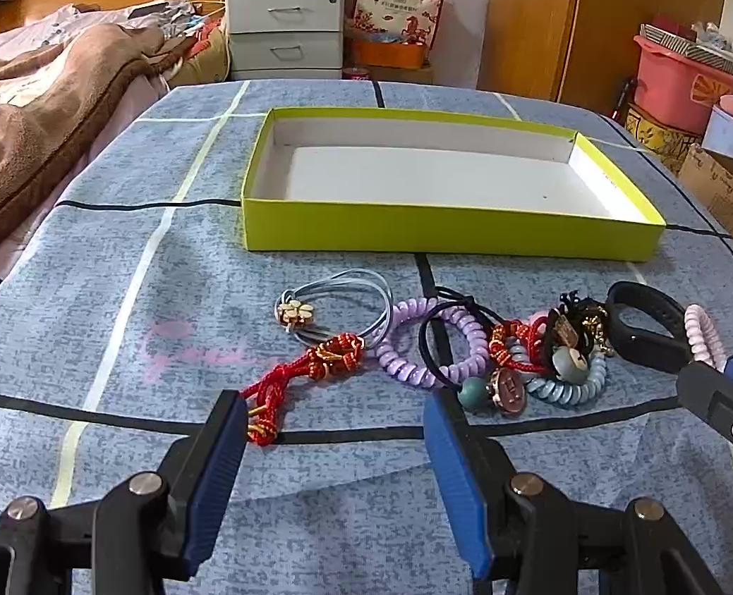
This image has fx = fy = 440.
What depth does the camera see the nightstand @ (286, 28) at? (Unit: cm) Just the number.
118.3
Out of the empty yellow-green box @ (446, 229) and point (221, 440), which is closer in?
point (221, 440)
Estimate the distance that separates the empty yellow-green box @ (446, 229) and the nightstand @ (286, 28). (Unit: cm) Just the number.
129.2
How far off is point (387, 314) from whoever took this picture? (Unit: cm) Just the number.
19.9
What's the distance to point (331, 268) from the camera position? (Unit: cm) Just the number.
23.0
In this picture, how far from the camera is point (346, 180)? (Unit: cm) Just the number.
29.8
